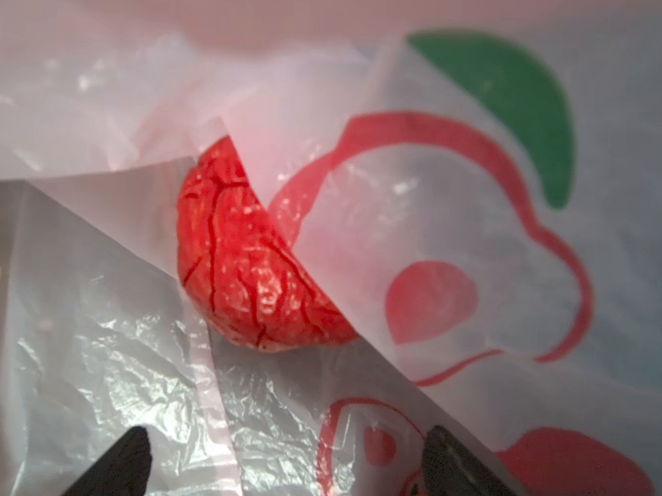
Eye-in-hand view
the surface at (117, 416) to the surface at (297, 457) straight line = 7.4 centimeters
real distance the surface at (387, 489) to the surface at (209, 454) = 7.0 centimeters
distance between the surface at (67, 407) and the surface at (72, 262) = 5.5 centimeters
